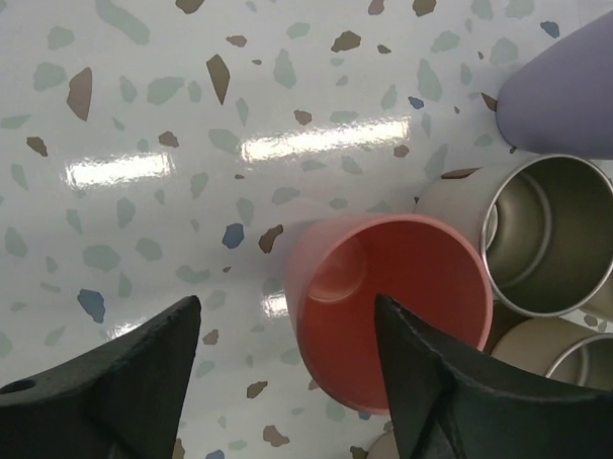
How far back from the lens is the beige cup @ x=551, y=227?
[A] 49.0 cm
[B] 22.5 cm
[B]
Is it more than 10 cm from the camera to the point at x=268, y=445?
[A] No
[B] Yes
[B]
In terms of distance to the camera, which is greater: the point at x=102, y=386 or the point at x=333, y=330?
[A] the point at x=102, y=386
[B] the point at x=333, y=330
[B]
